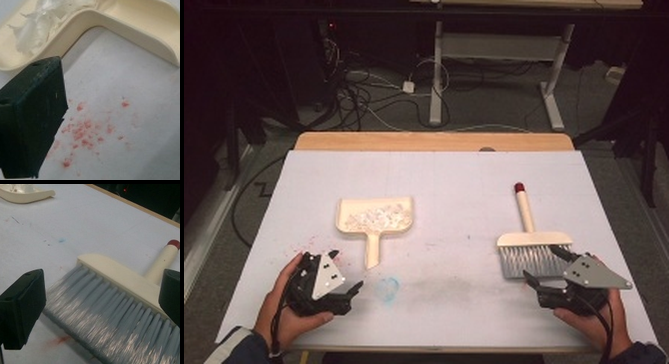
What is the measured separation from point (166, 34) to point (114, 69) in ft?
0.139

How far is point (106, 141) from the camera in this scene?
0.479 feet

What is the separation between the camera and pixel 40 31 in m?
0.195

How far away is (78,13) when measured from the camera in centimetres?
17.9

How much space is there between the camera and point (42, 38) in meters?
0.198

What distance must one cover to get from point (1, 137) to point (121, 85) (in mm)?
93

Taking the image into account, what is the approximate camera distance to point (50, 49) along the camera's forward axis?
0.610 feet

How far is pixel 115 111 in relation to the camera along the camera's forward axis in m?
0.151

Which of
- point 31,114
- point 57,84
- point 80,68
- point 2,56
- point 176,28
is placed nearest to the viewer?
point 31,114

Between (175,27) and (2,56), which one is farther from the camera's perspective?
(2,56)

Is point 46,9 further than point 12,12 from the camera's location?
No

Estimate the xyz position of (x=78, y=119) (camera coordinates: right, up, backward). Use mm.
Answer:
(-6, -19, -163)

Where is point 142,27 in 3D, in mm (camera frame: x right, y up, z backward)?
(38, 45, -169)

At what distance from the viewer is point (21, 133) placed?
7.8cm

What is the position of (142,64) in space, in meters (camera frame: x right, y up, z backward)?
(0.035, 0.017, -0.156)

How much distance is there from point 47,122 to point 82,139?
64 millimetres

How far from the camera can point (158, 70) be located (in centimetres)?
14.8

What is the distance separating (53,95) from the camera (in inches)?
3.91

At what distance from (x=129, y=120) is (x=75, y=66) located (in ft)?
0.207

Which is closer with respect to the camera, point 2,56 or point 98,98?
point 98,98

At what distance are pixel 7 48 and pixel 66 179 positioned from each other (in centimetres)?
13.6

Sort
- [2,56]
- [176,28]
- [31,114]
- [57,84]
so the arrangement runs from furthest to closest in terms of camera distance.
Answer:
1. [2,56]
2. [176,28]
3. [57,84]
4. [31,114]

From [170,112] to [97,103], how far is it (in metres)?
0.049
